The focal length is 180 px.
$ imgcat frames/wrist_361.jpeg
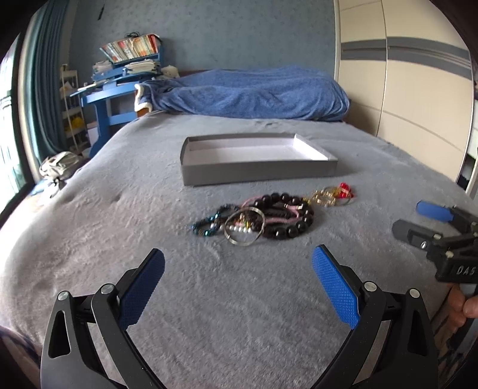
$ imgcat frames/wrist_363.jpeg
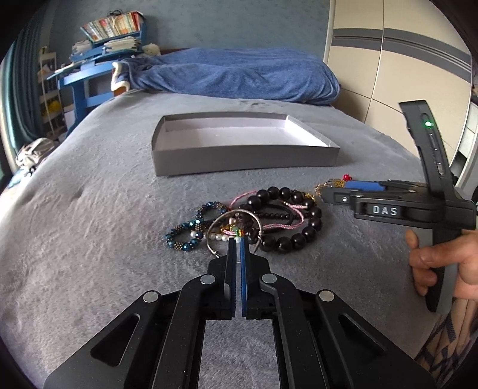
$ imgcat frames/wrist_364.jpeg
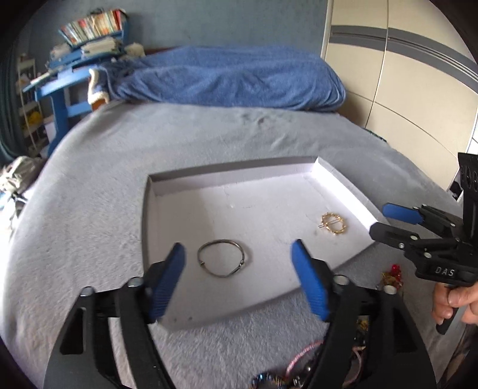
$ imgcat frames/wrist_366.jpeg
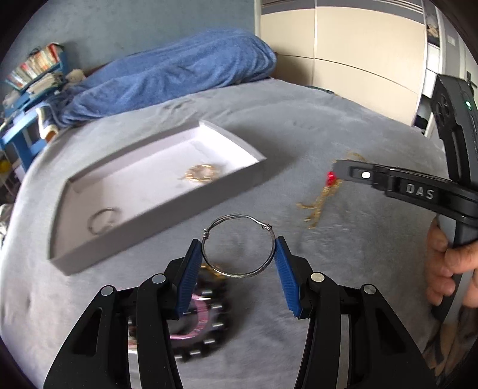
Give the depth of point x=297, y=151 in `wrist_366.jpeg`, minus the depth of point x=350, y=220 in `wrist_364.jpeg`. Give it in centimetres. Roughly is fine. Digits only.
6

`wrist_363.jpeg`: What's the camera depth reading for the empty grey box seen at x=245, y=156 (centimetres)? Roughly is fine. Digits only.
23

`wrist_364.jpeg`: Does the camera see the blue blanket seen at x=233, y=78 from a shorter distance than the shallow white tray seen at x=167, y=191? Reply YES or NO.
NO

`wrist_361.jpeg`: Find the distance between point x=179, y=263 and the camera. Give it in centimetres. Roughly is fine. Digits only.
16

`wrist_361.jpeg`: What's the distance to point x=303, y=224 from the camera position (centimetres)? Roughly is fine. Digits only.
21

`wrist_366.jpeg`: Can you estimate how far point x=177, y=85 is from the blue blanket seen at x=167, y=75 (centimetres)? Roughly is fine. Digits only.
9

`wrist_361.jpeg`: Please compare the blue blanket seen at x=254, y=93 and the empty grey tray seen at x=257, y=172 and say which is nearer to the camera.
empty grey tray

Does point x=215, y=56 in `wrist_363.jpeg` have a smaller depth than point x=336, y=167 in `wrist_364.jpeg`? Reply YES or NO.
NO

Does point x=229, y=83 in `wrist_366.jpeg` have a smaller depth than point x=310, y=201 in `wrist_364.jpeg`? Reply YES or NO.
NO

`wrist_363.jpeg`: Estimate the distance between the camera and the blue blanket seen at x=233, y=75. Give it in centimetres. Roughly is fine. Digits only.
86

